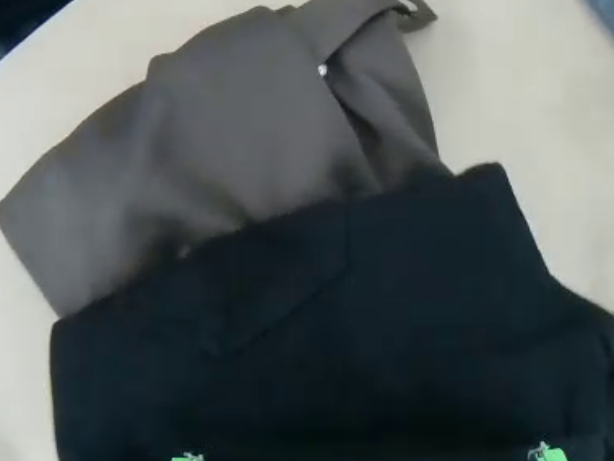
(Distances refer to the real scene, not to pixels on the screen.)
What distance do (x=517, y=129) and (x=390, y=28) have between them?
4.27 inches

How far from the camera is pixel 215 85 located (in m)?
0.268

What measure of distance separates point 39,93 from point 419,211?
25.8 centimetres

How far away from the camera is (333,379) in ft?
0.765

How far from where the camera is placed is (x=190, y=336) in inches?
9.95

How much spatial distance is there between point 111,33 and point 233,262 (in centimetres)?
19.4

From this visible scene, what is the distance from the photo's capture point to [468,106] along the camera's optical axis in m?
0.342

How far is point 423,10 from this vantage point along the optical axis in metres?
0.337

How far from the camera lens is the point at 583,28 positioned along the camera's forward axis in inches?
13.56

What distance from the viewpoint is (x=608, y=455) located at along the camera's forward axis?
0.207m

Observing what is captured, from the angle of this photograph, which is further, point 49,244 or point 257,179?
point 49,244

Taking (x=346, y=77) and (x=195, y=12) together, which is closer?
(x=346, y=77)

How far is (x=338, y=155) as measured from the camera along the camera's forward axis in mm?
266

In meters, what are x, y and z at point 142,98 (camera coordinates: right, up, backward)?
(-0.080, 0.065, -0.274)

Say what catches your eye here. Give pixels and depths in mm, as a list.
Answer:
- black garment [341,357]: 235 mm

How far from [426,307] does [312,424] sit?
0.067 m

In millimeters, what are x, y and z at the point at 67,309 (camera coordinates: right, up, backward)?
(-127, -39, -291)

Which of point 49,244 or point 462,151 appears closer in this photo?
point 49,244
